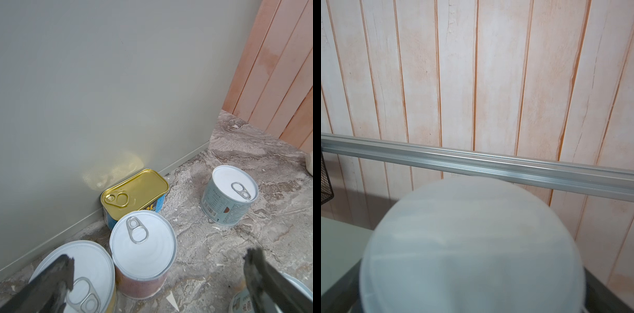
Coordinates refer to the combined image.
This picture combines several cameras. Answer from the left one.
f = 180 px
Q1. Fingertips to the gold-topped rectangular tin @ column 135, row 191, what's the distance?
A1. 6.7 inches

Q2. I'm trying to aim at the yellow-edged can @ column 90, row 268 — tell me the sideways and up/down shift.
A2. 2.5 inches to the left, then 3.0 inches down

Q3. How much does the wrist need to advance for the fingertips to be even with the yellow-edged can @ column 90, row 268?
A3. 1.9 inches

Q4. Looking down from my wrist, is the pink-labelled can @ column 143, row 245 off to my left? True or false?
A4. true

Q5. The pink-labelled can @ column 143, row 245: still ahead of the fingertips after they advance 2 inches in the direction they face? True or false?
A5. true

